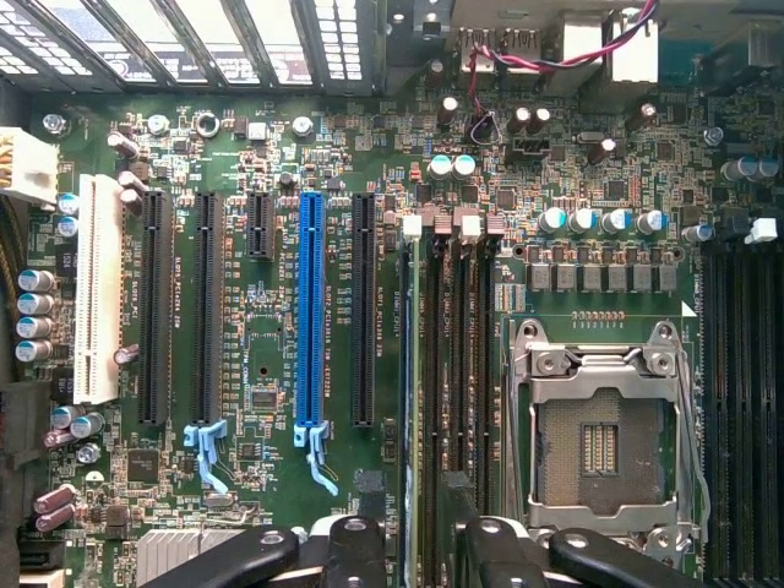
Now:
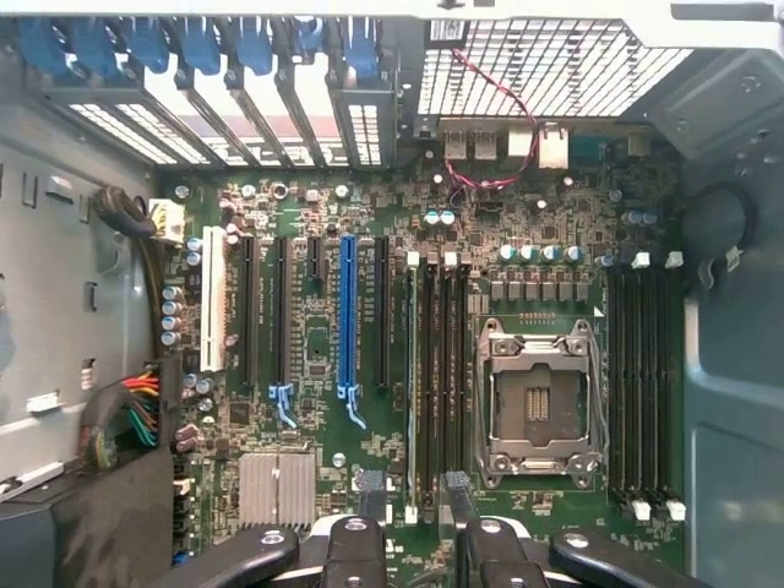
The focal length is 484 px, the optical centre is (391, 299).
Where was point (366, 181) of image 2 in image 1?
[340, 111]
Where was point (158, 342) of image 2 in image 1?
[15, 357]
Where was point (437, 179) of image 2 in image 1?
[450, 105]
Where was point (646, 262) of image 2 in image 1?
[770, 233]
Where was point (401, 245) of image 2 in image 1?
[392, 208]
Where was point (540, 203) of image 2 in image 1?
[606, 144]
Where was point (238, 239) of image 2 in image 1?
[137, 196]
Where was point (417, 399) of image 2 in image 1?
[417, 444]
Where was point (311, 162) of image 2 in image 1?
[256, 80]
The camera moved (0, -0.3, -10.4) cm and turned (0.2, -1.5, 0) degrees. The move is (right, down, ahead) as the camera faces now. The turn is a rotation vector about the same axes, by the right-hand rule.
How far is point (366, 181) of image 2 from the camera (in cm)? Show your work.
Match in image 1: (340, 111)
Lens distortion: small
With the camera's turn undone = (340, 111) rotated by (-0.2, 1.5, 0) degrees = (353, 113)
Parallax in y = 113 - 181 = -68 px
Pixels from centre = 113 - 299 = -186 px
Depth = (focal length * move down - pixels from centre * move ahead) / parallax = (484 * (-0.3) - (-186) * (-10.4)) / (-68) = (-145.2 - 1934.4) / (-68) = -2079.6 / (-68) = 30.6 cm
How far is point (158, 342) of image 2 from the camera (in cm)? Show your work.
Match in image 1: (15, 357)
Lens distortion: small
With the camera's turn undone = (15, 357) rotated by (-0.2, 1.5, 0) degrees = (35, 358)
Parallax in x = 35 - 158 = -123 px
Pixels from centre = 35 - 391 = -356 px
Depth = (focal length * move right - pixels from centre * move ahead) / parallax = (484 * 0 - (-356) * (-10.4)) / (-123) = (0 - 3702.4) / (-123) = -3702.4 / (-123) = 30.1 cm
